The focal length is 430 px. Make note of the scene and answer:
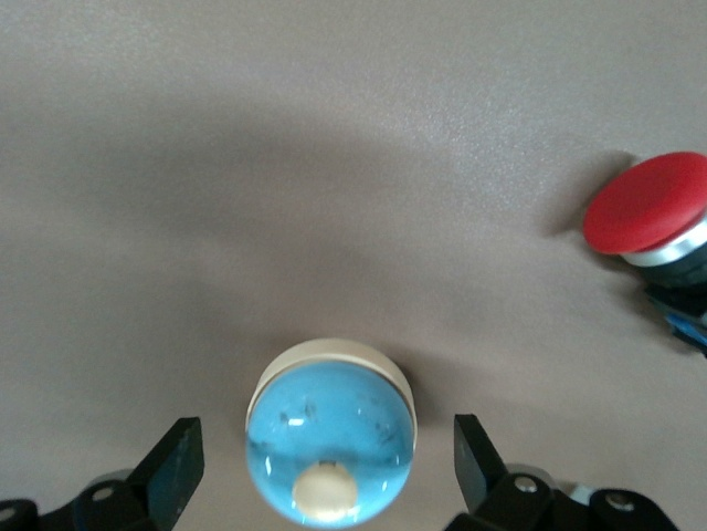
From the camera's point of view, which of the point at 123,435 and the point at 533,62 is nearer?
the point at 533,62

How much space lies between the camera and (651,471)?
0.174m

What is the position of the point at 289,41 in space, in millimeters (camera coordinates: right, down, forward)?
(-21, -73, 137)

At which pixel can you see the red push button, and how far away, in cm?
[653,217], 12.2 cm

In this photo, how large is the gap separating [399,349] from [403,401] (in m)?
0.020

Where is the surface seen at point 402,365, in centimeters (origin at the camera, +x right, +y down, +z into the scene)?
(1.8, 3.8, 16.4)

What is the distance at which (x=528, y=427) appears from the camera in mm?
170

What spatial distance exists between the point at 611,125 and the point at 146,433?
20.8 cm

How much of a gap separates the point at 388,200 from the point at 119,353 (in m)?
0.118

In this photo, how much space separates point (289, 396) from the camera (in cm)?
13.7

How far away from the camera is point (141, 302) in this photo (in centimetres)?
15.9

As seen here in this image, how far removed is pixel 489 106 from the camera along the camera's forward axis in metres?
0.141

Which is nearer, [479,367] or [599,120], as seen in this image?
[599,120]

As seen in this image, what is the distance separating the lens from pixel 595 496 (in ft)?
0.321

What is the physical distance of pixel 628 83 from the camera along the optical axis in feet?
0.457

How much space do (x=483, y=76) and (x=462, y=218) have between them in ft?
0.153

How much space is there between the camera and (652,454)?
0.173 meters
